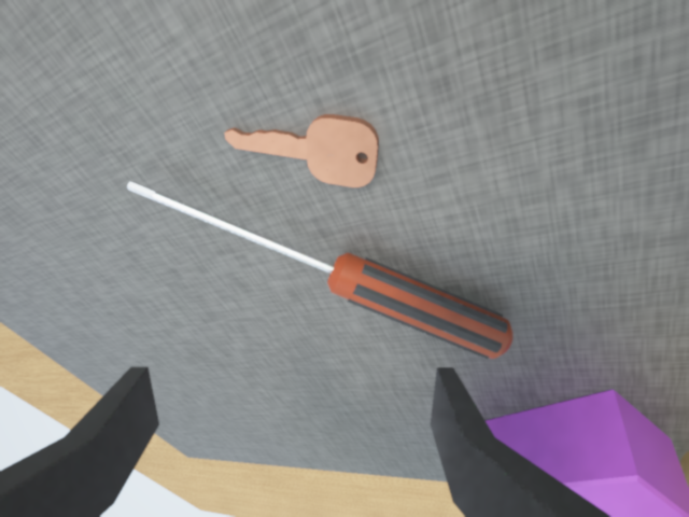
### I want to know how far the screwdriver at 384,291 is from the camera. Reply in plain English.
Approximately 0.143 metres.

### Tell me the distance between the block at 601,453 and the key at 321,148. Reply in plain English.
They're about 0.164 metres apart.

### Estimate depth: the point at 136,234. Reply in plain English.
Around 0.179 metres.

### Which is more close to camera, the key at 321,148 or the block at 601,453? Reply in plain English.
Closer: the key

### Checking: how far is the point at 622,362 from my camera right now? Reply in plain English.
0.160 metres from the camera.

